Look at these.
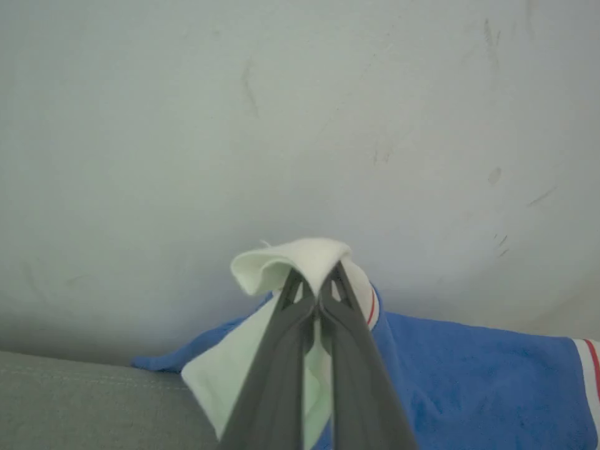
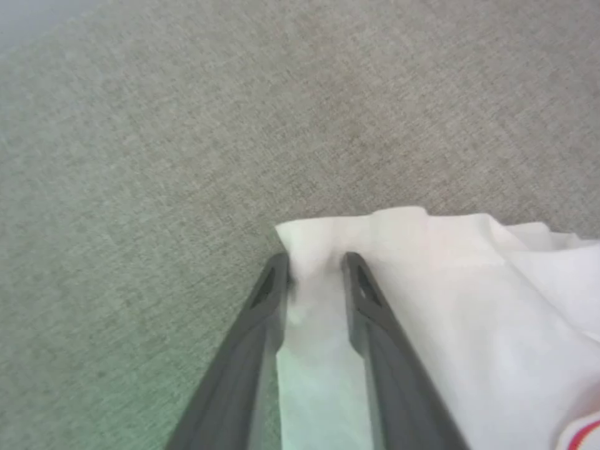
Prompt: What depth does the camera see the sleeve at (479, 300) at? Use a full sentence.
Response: The camera is separated from the sleeve at (479, 300) by 9.8cm.

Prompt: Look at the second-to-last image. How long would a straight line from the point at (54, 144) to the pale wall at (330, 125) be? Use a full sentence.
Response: Going straight from the point at (54, 144) to the pale wall at (330, 125) covers 19.6cm.

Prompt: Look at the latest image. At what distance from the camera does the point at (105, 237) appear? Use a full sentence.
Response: In camera coordinates, the point at (105, 237) has a depth of 10.4cm.

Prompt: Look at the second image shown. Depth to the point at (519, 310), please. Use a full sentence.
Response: The point at (519, 310) lies at roughly 9.8cm from the camera.

